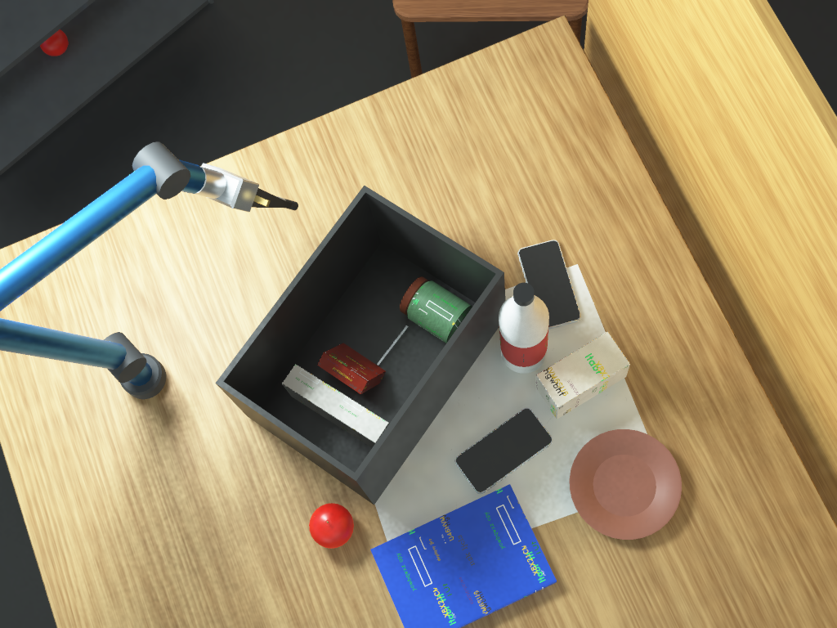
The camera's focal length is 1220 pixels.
Q1. Let me know the depth of the box near (334,405). I need it in m. Roughly is fine.
A1. around 1.9 meters

Q2. Depth to pixel (84,370), please. I need it in m. Roughly is fine.
A2. around 2.1 meters

Q3. Are the camera and the jar near (434,308) separated by more than 1 meter? Reply YES or NO.
A3. YES

Q4. What's nearer the camera in this picture, pixel (776,84) or the phone near (550,281)?
A4. pixel (776,84)

Q5. Can you tell how far pixel (380,326) is from the camera? I need it in m. Roughly is fine.
A5. around 2.0 meters

